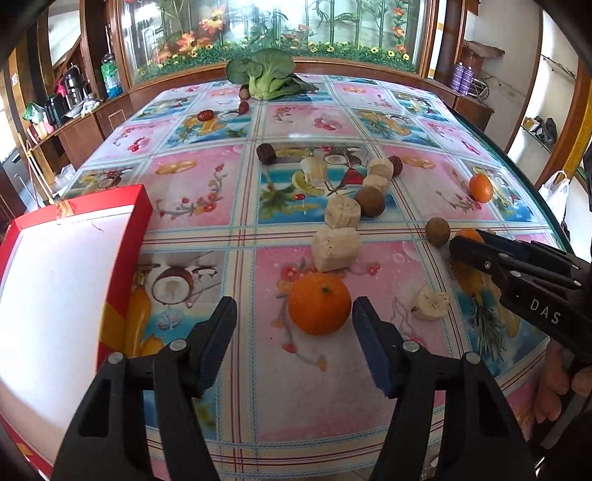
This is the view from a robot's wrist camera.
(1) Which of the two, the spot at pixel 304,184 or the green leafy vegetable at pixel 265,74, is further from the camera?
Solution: green leafy vegetable at pixel 265,74
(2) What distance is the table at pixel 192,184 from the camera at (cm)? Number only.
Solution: 20.4
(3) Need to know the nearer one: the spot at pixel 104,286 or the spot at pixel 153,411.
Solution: spot at pixel 153,411
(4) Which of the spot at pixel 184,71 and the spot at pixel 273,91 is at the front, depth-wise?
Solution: spot at pixel 273,91
